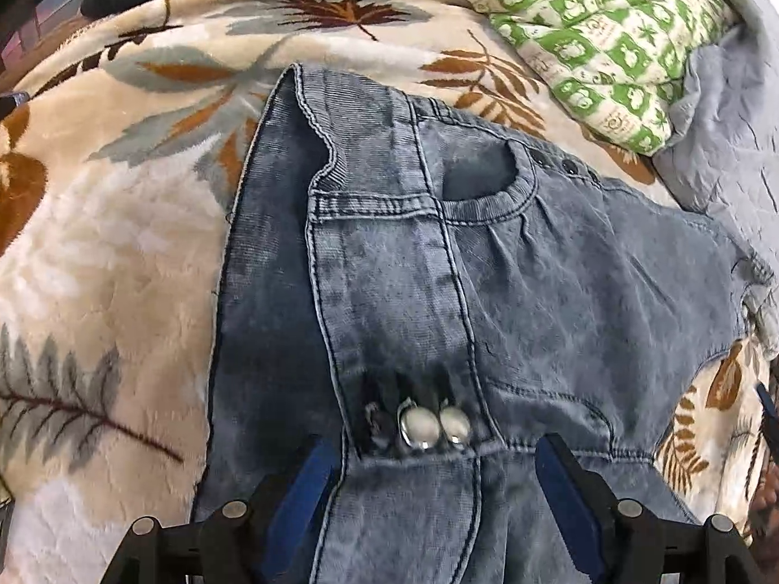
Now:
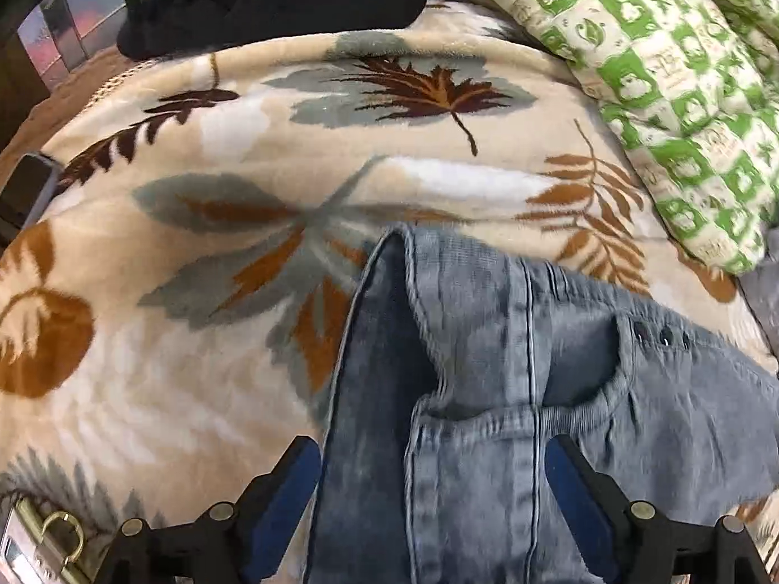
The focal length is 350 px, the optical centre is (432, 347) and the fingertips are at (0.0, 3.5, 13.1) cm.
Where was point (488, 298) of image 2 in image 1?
[373, 114]
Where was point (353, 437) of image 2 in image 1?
[257, 226]
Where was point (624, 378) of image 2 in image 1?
[526, 183]
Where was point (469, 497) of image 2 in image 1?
[380, 275]
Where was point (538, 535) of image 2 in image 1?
[472, 324]
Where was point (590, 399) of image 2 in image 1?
[492, 194]
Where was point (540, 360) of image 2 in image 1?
[432, 161]
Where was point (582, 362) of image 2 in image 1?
[479, 172]
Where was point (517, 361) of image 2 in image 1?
[408, 159]
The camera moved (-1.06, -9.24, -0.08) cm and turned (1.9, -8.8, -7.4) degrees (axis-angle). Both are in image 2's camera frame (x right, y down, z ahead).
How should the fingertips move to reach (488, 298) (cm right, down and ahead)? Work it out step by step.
Match in image 1: (373, 114)
Lens distortion: too large to triangulate
Estimated depth ≈ 15.5 cm
Right of the camera = (x - centre x) * depth / focal length = (488 - 432) * 15.5 / 350 = 2.5 cm
Down from the camera = (y - centre y) * depth / focal length = (298 - 347) * 15.5 / 350 = -2.2 cm
From the fingertips = (right, down, depth) - fingertips = (2.5, -2.2, 15.5) - (0.0, 3.5, 13.1) = (2.5, -5.7, 2.4) cm
Between the fingers? no
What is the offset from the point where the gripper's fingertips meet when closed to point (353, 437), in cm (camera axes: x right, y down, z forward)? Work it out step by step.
Match in image 1: (257, 226)
Lens distortion: too large to triangulate
Estimated depth ≈ 13.7 cm
Right of the camera ≈ -3.2 cm
Down from the camera ≈ 3.7 cm
From the fingertips = (right, down, depth) - fingertips = (-3.2, 3.7, 13.7) - (0.0, 3.5, 13.1) = (-3.2, 0.2, 0.6) cm
Between the fingers? maybe
